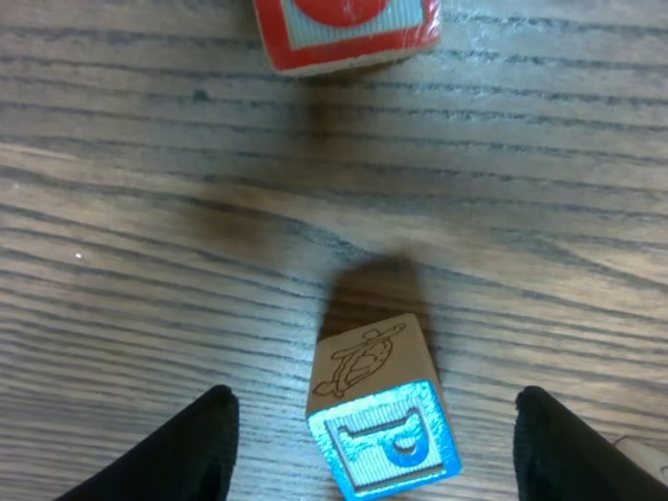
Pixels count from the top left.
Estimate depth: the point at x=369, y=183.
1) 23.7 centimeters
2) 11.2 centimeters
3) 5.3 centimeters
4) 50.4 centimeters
2) 11.2 centimeters
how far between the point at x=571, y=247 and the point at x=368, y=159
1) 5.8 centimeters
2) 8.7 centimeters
1) 5.8 centimeters
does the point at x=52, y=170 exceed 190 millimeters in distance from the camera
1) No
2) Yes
1) No
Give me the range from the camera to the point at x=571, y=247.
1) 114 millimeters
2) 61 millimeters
1) 114 millimeters
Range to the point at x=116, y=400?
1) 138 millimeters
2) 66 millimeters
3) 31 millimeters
1) 138 millimeters
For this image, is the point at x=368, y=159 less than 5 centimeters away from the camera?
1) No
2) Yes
1) No
